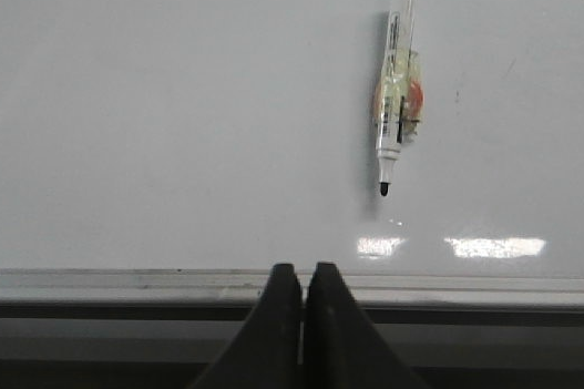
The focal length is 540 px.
- end effector to the marker at <393, 86> axial: 21.7 cm.
- the marker at <393, 86> left-right relation to gripper: Right.
